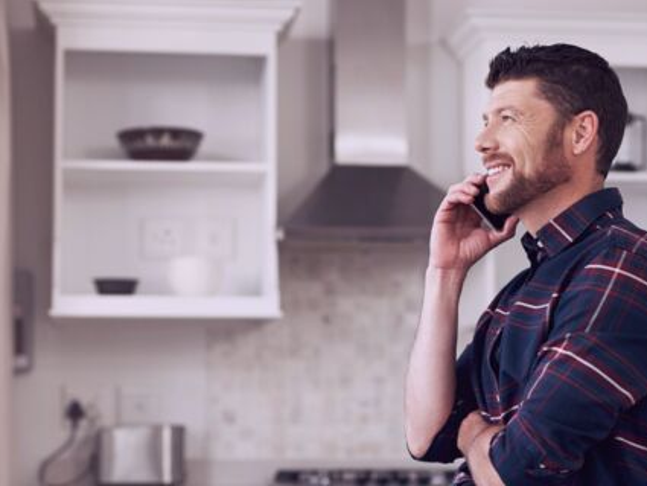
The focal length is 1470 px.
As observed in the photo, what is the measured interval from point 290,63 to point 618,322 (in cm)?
292

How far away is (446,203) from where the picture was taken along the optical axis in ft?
6.21

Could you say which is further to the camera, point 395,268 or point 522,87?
point 395,268

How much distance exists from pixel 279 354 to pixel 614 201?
2.68m

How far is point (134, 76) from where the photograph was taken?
4.29 metres

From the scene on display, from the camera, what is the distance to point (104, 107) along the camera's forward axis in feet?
14.0

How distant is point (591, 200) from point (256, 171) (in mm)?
2353

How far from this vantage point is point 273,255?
4.00m

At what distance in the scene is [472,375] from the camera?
1845 millimetres

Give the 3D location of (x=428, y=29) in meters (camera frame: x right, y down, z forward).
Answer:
(0.32, -0.64, 4.40)

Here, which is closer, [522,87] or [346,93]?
[522,87]

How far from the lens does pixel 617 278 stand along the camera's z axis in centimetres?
157

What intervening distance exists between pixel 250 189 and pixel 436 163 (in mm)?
560

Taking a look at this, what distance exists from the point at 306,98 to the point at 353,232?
0.59 metres

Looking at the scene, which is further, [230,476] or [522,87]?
[230,476]

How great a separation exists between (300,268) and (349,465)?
1.95ft

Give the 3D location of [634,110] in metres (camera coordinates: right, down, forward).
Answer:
(0.94, -0.40, 4.39)

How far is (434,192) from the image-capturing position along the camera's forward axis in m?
4.05

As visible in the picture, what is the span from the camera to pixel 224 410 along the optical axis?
4311mm

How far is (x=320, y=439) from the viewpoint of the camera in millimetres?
4324

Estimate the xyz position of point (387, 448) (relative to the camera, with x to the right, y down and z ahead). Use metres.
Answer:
(0.19, 0.61, 4.33)
